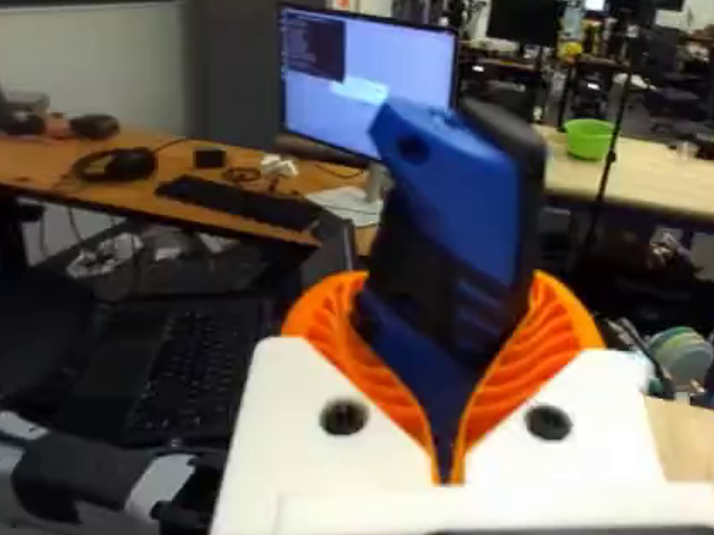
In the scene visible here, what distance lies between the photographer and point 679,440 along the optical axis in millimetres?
857

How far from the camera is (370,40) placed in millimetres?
1648

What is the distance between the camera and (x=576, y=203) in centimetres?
233.5

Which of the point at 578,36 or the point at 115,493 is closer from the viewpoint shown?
the point at 115,493

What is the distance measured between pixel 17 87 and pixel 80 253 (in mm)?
840

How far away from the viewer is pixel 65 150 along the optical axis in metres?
2.107

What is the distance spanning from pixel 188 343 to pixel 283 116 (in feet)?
3.916

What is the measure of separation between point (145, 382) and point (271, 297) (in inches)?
10.98

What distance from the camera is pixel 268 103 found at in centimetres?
340.2

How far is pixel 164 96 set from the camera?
3464mm

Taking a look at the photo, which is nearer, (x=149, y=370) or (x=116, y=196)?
(x=149, y=370)

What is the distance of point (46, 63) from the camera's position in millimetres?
2678

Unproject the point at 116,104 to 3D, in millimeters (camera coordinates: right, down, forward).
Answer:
(-1142, -784, 3116)

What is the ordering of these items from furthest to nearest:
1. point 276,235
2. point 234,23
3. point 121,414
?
point 234,23 → point 276,235 → point 121,414

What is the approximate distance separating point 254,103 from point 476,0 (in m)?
2.666

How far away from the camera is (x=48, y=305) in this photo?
1881 millimetres

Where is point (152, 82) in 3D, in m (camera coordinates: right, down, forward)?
(-1.052, -0.963, 3.351)

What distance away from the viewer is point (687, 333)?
117.8cm

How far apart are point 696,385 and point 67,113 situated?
8.758 feet

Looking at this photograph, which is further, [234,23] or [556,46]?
[556,46]

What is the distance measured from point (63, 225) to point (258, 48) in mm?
1289

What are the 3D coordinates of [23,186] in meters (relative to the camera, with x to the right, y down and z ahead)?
(-0.906, -0.223, 1.809)

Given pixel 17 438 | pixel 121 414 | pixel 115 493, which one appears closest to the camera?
pixel 115 493
